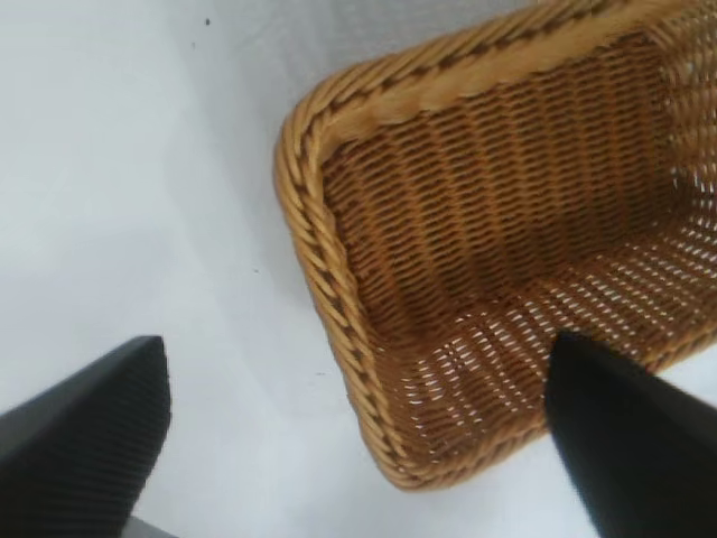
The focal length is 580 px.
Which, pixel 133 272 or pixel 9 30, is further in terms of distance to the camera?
pixel 133 272

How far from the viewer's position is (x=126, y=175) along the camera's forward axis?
277mm

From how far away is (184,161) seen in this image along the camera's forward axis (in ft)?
0.94

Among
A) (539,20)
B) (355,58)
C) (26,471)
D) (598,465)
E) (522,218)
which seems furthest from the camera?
(522,218)

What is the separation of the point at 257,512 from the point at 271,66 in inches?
10.34

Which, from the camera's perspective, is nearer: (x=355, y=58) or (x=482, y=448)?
(x=482, y=448)

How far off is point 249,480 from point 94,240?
170mm

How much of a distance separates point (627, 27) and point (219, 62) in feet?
0.72

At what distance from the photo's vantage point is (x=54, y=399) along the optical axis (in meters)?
0.09

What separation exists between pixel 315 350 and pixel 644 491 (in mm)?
261

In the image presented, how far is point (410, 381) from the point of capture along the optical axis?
313 mm

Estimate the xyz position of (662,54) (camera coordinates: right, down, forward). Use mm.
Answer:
(173, -116, 339)

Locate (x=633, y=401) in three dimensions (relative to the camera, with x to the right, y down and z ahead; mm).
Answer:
(42, 23, 92)

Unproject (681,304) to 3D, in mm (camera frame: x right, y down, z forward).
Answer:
(174, 28, 320)

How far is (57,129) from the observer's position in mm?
263

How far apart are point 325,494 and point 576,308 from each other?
7.67 inches

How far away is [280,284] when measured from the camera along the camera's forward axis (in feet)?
1.05

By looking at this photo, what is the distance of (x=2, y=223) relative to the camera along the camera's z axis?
0.26 meters

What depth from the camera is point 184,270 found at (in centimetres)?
29.8

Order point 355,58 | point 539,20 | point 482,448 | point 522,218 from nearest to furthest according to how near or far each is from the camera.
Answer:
point 539,20 < point 482,448 < point 355,58 < point 522,218

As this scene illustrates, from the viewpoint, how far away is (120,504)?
0.335 feet

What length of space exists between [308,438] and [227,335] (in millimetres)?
88

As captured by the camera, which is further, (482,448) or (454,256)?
(454,256)
